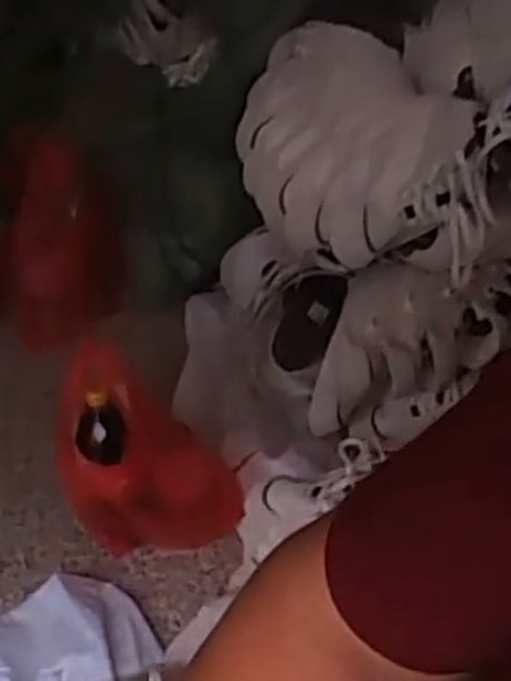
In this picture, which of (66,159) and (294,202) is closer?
(294,202)

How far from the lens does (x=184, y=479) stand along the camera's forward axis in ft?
3.30

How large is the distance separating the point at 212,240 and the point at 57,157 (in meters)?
0.26

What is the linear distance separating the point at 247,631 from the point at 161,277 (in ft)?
3.43

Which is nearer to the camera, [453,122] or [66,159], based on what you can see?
[453,122]

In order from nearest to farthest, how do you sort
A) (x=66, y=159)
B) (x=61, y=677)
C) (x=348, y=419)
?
(x=61, y=677) < (x=348, y=419) < (x=66, y=159)

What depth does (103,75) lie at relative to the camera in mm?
1269

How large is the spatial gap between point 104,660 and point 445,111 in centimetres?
68.3

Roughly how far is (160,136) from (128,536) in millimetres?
571

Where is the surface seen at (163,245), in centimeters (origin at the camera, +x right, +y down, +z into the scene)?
(-14.1, -13.7, 135.5)

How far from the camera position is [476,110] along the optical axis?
0.95 metres

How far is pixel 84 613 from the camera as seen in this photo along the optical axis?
0.96 meters

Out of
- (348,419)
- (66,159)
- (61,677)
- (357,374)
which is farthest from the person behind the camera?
(66,159)

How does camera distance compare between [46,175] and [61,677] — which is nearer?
[61,677]

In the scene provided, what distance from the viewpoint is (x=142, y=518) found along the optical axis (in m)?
1.02

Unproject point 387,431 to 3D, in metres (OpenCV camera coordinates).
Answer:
(0.172, 0.122, 1.151)

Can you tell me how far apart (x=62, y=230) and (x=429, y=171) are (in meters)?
0.59

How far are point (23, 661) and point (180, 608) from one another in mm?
195

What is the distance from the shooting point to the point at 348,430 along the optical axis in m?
1.16

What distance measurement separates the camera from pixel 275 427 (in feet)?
3.77

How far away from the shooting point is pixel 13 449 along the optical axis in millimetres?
1206

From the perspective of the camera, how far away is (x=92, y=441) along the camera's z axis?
1.00 meters

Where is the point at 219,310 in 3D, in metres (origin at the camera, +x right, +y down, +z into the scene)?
(-0.055, -0.039, 1.286)
